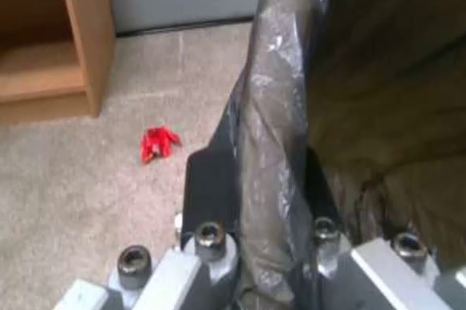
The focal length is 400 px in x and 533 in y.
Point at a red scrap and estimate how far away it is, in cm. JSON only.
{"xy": [157, 140], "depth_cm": 84.5}
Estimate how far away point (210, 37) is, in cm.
118.3
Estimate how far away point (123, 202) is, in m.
0.764
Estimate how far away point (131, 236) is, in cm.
70.3
